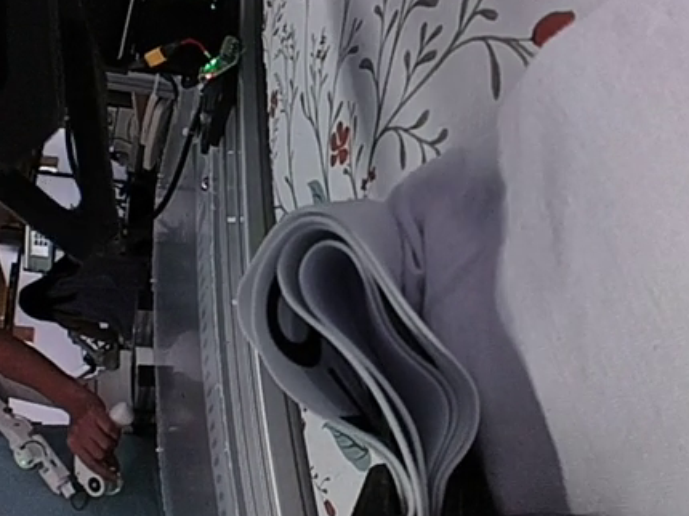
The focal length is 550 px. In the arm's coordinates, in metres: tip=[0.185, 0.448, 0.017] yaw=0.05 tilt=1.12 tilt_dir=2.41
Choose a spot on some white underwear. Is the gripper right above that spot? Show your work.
White underwear: pixel (673, 228)
Spot straight below the gripper: (479, 475)
Gap right in the picture ≈ 0.049 m
Gap up in the picture ≈ 0.041 m
Picture right, in the arm's axes = (cos(yaw), sin(yaw)) = (cos(0.05), sin(0.05)) = (0.999, 0.050)
Picture up, in the arm's axes = (-sin(yaw), cos(yaw)) = (-0.050, 0.999)
Move = gap right × picture right + gap up × picture up = 0.049 × (0.999, 0.050) + 0.041 × (-0.050, 0.999) = (0.047, 0.043) m
New position = tip + move = (0.185, 0.448) + (0.047, 0.043) = (0.232, 0.491) m
Distance to move = √(0.047² + 0.043²) = 0.064 m
Lined up (within 0.02 m)? 0.064 ≥ 0.02, so no
